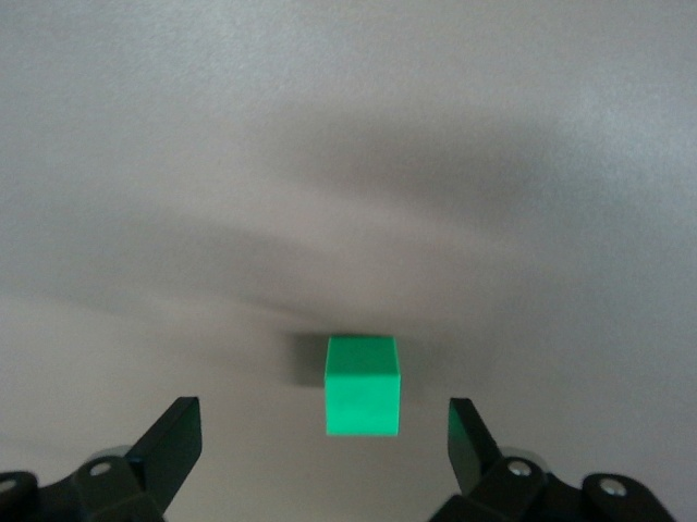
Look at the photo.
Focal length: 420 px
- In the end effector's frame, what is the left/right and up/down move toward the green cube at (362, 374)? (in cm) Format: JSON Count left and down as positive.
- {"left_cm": -1.5, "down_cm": -1.3}
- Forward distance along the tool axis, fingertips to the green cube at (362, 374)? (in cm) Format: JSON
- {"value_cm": 2.1}
